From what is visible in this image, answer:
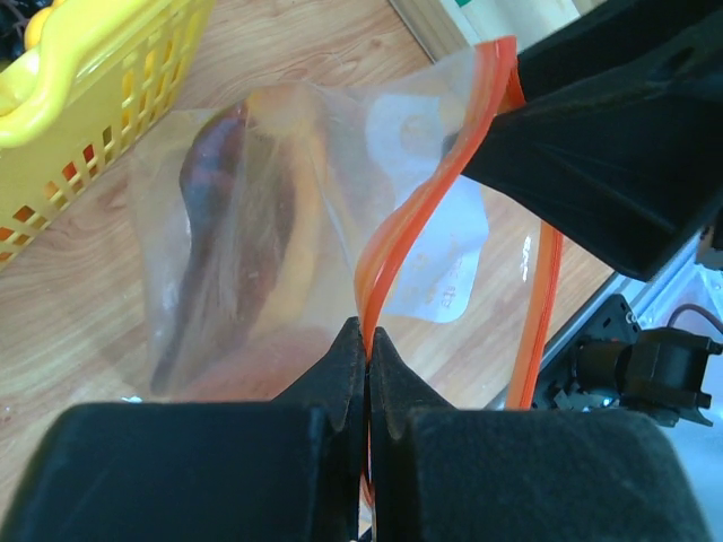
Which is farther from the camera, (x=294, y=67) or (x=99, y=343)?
(x=294, y=67)

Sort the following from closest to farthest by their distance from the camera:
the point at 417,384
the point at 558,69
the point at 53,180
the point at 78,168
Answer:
the point at 417,384 < the point at 558,69 < the point at 53,180 < the point at 78,168

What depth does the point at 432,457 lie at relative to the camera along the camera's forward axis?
3.2cm

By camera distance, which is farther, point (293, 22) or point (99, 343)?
point (293, 22)

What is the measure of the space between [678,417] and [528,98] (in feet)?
1.22

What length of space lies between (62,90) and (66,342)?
262 millimetres

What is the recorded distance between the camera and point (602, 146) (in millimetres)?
123

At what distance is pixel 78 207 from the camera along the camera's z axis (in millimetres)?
325

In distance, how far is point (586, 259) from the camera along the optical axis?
0.53 m

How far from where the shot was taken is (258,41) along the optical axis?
383 mm

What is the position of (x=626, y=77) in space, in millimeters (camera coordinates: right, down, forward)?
(63, -48, 107)

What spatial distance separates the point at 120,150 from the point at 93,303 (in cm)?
11.5

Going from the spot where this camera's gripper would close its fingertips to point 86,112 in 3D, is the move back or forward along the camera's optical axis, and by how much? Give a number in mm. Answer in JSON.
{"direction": "forward", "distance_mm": 46}

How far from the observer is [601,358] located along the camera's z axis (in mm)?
471

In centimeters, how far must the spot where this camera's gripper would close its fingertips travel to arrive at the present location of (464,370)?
33.4

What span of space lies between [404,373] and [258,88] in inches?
13.84

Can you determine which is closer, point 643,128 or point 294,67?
point 643,128

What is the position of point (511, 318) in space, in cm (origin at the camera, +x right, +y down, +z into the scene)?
(15.7, 4.8, 48.4)

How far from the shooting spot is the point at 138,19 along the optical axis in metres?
0.13

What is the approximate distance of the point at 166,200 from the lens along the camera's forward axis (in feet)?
1.13

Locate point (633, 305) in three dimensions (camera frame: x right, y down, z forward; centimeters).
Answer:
(34.0, 3.9, 56.1)

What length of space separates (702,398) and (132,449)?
0.46 m

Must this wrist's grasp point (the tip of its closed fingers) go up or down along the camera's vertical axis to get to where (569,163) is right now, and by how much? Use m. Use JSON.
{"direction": "up", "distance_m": 0.052}

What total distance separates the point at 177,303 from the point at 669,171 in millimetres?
327

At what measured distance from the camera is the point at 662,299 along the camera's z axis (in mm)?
587

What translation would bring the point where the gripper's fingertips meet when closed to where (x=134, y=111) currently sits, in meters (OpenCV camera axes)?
(-0.138, -0.116, 0.110)

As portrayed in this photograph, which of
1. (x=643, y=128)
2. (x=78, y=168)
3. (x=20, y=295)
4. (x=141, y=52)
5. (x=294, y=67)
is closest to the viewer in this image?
(x=643, y=128)
